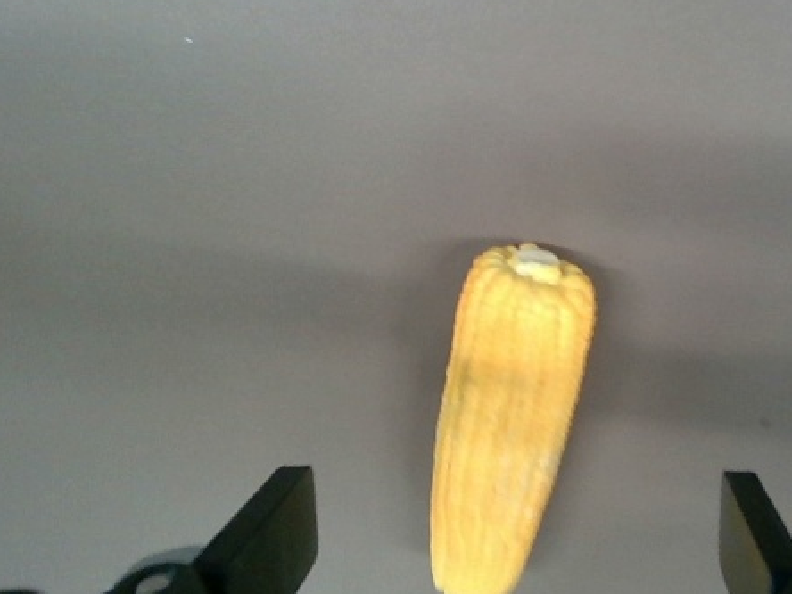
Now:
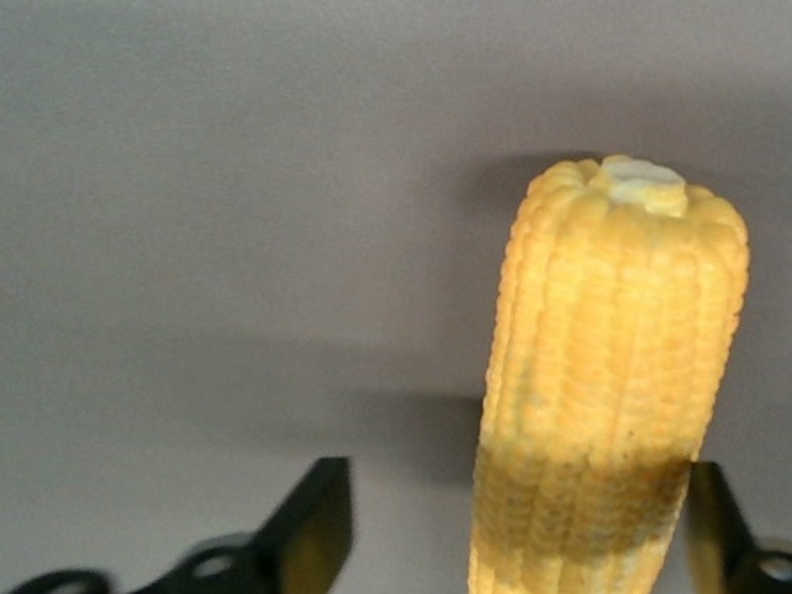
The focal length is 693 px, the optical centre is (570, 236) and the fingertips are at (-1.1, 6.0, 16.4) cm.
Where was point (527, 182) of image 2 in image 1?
[473, 258]
